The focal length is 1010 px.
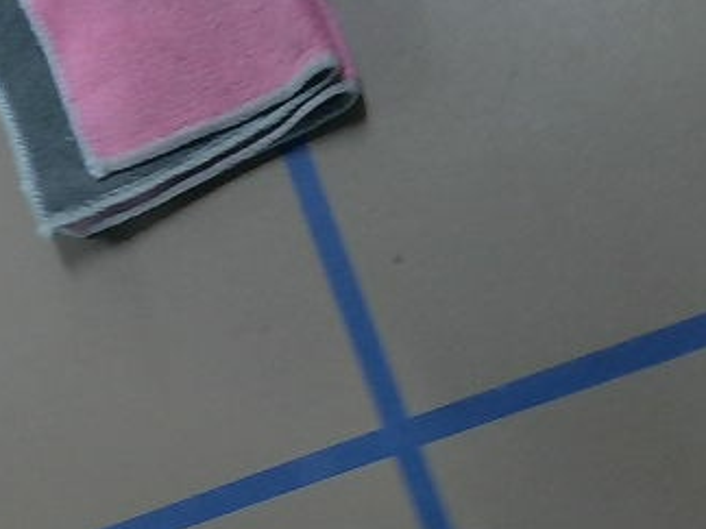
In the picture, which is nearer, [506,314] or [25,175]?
[506,314]

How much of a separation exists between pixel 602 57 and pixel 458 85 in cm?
4.7

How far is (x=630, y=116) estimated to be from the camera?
0.333 m

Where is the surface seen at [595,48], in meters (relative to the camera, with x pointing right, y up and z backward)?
(0.078, 0.070, -0.338)

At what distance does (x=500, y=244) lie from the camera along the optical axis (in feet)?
1.111

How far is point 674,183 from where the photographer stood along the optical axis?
1.074ft

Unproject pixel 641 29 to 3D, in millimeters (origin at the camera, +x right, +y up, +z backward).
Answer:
(92, 76, -335)

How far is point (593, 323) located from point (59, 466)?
20.0 cm

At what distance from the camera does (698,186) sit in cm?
32.5

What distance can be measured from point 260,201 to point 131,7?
88mm

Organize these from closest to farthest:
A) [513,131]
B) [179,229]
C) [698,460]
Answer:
[698,460] < [513,131] < [179,229]

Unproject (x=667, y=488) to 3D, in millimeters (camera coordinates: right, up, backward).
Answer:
(96, -69, -317)

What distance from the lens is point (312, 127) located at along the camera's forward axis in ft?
1.172

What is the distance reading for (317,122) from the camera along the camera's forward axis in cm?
35.5

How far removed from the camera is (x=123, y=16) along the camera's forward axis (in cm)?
37.0

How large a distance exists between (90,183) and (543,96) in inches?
6.45

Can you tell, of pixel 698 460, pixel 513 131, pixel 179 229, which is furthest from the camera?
pixel 179 229

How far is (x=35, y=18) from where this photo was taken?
380 millimetres

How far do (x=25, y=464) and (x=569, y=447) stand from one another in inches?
7.92

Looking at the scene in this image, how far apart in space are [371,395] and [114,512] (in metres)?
0.107

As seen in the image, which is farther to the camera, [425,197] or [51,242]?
[51,242]

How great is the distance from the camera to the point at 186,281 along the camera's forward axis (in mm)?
366

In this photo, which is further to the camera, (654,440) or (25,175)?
(25,175)
